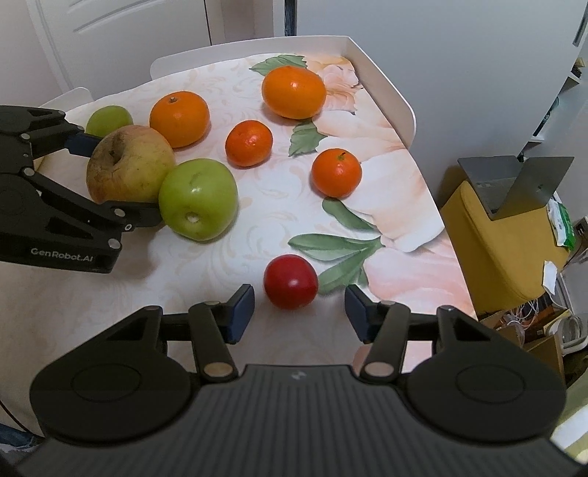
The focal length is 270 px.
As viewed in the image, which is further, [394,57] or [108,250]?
[394,57]

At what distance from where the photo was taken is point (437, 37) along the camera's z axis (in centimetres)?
36.8

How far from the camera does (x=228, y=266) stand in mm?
177

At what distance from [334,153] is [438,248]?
105 millimetres

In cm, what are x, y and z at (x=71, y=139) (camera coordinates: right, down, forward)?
(-17.3, -6.9, 14.7)

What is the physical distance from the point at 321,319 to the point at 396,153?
156mm

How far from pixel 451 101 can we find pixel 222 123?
0.549 metres

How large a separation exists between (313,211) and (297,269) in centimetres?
6.0

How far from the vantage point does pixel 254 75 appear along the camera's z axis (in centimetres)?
29.7

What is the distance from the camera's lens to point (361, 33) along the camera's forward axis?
14.17 inches

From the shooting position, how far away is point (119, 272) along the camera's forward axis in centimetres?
17.1

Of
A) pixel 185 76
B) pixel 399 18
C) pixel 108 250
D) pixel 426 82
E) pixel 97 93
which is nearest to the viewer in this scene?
pixel 108 250

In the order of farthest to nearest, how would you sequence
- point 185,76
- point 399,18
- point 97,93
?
point 97,93
point 399,18
point 185,76

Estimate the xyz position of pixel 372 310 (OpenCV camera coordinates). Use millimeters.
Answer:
(29, 32, 100)

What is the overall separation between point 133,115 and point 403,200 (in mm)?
309

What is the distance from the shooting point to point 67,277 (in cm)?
16.4

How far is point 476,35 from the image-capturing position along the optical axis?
1.165ft

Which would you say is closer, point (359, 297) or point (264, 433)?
point (264, 433)

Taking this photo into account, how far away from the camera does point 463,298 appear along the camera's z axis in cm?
16.6

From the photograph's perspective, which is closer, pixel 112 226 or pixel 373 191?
pixel 112 226

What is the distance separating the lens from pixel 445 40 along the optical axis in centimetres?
37.3

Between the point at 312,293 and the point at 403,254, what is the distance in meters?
0.076

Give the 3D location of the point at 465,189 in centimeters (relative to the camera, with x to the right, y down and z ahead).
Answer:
(46.3, -10.9, 64.6)
